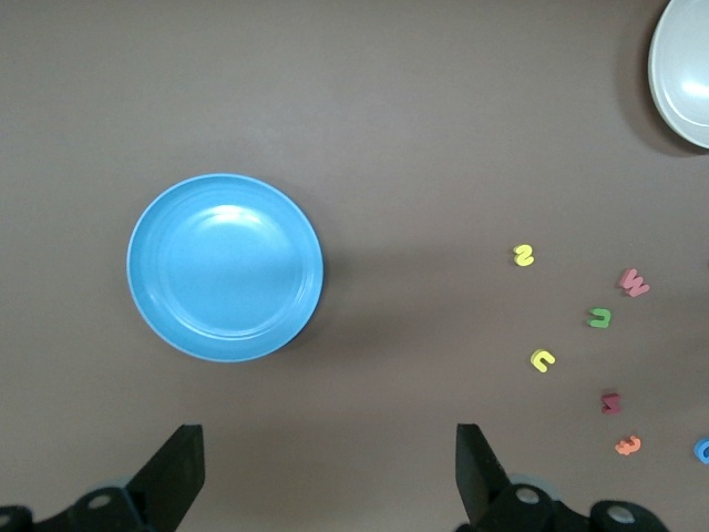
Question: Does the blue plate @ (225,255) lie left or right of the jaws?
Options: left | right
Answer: left

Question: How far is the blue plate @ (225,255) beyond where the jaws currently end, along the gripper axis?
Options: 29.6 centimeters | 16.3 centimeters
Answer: 29.6 centimeters

